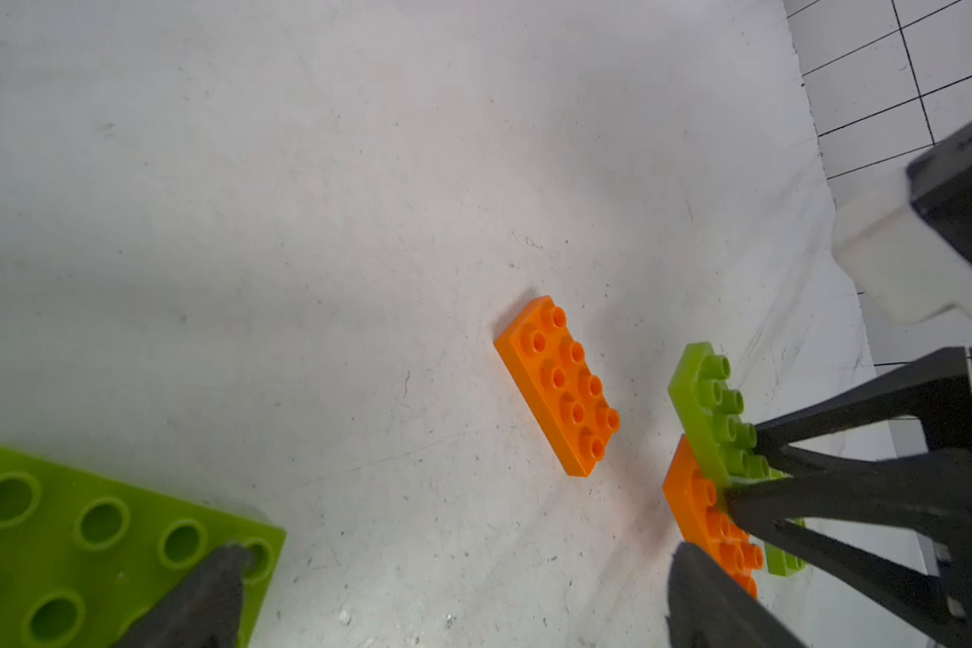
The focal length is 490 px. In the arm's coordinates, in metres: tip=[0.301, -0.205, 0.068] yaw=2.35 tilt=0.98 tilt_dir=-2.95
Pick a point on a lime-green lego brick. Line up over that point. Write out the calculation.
Lime-green lego brick: pixel (53, 540)
Spot straight below the gripper: (313, 528)
Error right in the image ≈ -0.059 m
Error up in the image ≈ 0.005 m (measured parallel to the ground, though from here the point appears below the landing spot)
Image right, in the arm's axes = (cos(yaw), sin(yaw)) = (cos(2.35), sin(2.35)) = (-0.703, 0.711)
Image up, in the arm's axes = (-sin(yaw), cos(yaw)) = (-0.711, -0.703)
Move = error right * image right + error up * image up = -0.059 * (-0.703, 0.711) + 0.005 * (-0.711, -0.703) = (0.038, -0.045) m
New position = tip + move = (0.301, -0.205) + (0.038, -0.045) = (0.339, -0.250) m
Length of the move = sqrt(0.038^2 + (-0.045)^2) = 0.059 m
Lined up before the move (within 0.02 m)? 0.059 >= 0.02, so no
